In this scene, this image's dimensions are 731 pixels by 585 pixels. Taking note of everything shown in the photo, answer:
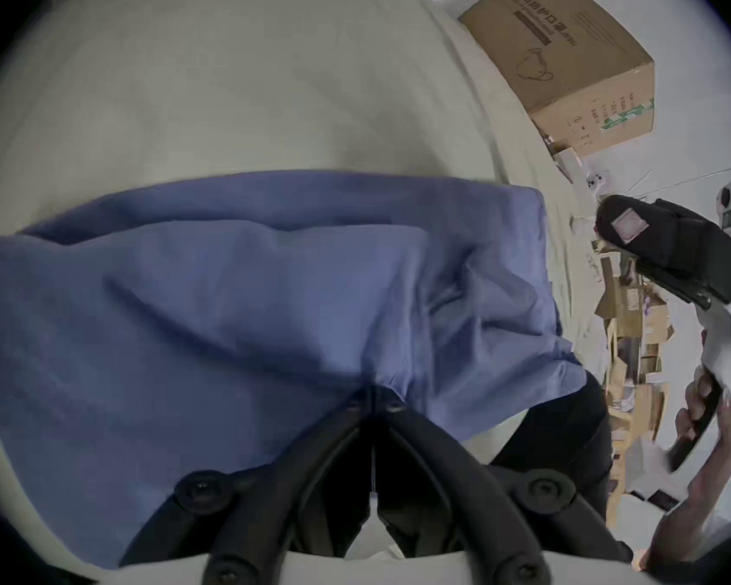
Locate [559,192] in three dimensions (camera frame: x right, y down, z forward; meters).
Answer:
(0.448, -0.231, 0.421)

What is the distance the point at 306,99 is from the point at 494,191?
0.157 meters

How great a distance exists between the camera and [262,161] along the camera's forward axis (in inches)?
4.10

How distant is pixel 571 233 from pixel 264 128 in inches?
24.52

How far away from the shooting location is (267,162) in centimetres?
10.5

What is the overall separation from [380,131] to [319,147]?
5.3 cm

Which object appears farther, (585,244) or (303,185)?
(585,244)

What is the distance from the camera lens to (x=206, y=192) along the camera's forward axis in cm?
9.0

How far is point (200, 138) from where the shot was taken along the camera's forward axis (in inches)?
3.46

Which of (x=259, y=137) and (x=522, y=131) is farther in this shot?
(x=522, y=131)

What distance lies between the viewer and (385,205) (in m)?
0.132

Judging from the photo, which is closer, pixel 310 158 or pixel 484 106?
pixel 310 158

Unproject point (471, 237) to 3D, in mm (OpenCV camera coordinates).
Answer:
(71, -37, 151)

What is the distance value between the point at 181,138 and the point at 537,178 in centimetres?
46.8

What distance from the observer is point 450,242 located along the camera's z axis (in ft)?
0.476

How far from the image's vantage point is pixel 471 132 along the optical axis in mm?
217

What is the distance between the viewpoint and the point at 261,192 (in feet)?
0.338
